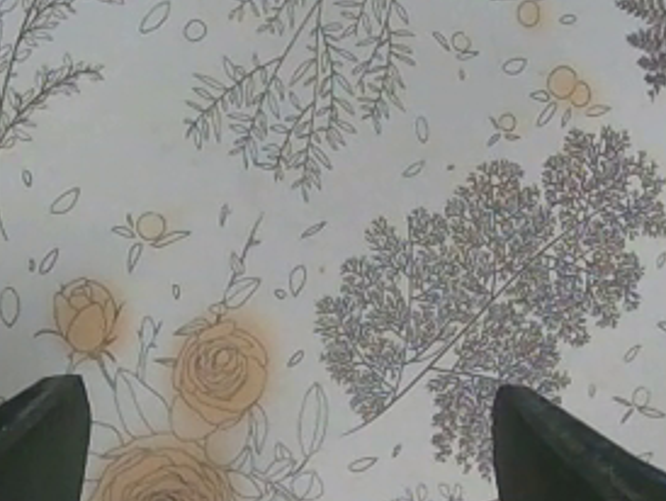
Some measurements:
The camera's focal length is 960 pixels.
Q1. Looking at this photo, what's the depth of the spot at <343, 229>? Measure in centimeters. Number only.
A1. 27.7

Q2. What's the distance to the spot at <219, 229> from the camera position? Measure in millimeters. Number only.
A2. 263

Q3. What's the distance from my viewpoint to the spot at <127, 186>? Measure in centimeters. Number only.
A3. 25.4

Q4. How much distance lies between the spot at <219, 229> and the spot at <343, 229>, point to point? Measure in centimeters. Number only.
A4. 3.7

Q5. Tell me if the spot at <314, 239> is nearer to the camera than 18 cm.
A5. No.

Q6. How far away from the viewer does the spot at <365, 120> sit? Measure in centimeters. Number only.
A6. 28.1

